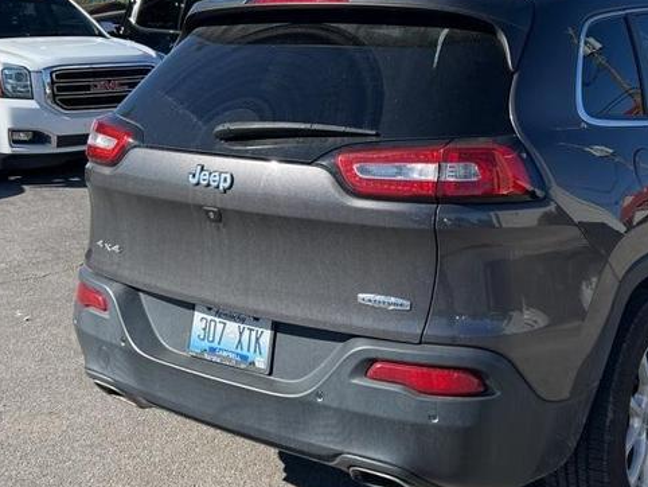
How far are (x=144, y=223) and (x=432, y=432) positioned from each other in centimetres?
120

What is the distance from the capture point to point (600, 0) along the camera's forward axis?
10.5 feet

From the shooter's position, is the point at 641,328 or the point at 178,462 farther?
the point at 178,462

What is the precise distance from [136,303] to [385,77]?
114cm

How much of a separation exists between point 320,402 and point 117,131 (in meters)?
1.25

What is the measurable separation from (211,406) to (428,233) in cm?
92

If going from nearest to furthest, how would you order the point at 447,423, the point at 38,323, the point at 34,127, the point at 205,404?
the point at 447,423 < the point at 205,404 < the point at 38,323 < the point at 34,127

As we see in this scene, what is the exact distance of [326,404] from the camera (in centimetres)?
270

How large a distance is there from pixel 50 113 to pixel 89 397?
524 cm

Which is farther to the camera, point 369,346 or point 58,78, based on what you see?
point 58,78

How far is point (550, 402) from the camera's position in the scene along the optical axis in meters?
2.67

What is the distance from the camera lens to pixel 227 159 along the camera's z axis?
9.50 feet

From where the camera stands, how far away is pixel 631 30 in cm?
335

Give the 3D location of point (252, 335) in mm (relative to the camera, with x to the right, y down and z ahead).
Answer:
(-208, 268, 2883)

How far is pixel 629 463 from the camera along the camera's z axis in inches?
121

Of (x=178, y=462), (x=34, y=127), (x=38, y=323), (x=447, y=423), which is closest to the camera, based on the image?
(x=447, y=423)

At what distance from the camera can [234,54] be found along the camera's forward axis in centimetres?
318

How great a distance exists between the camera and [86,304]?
3.43m

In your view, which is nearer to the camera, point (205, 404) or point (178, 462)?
point (205, 404)

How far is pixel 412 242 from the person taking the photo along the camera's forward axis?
2.55m

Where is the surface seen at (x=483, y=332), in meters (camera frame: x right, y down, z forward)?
(0.42, 0.23, 2.53)

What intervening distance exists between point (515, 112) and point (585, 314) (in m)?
0.61

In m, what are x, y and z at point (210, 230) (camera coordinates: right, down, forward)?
(-0.34, -0.04, 2.95)
